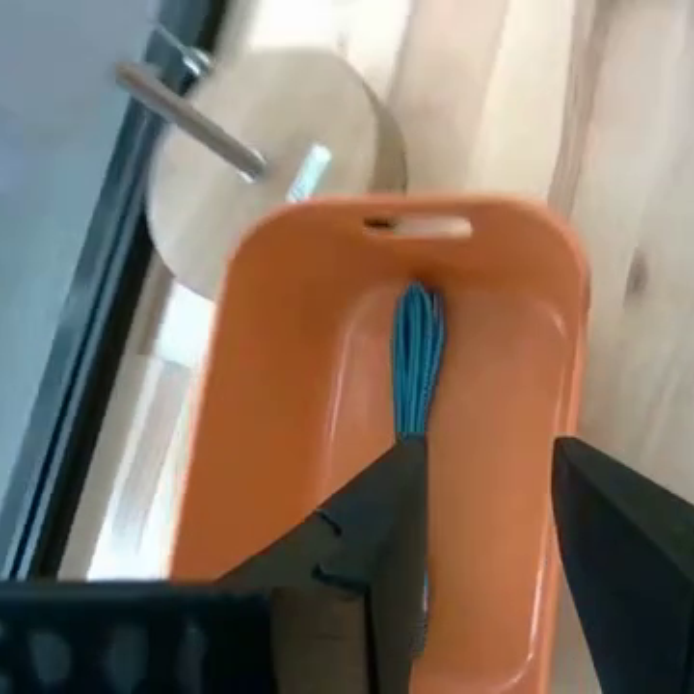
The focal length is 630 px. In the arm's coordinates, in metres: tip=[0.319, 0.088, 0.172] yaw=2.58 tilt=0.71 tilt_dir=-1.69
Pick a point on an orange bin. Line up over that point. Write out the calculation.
Orange bin: pixel (293, 430)
Where the gripper would land: (594, 504)
Gap right in the image ≈ -0.134 m
Gap up in the image ≈ 0.036 m
Image right, in the arm's axes = (cos(yaw), sin(yaw)) = (cos(2.58), sin(2.58)) = (-0.846, 0.533)
Image up, in the arm's axes = (-sin(yaw), cos(yaw)) = (-0.533, -0.846)
Move = gap right · image right + gap up · image up = -0.134 · (-0.846, 0.533) + 0.036 · (-0.533, -0.846) = (0.094, -0.102) m
Goal = tip + move = (0.319, 0.088) + (0.094, -0.102) = (0.413, -0.014) m
Length of the move = √(0.094² + (-0.102)²) = 0.139 m
Lined up before moving (within 0.02 m)? 0.139 ≥ 0.02, so no
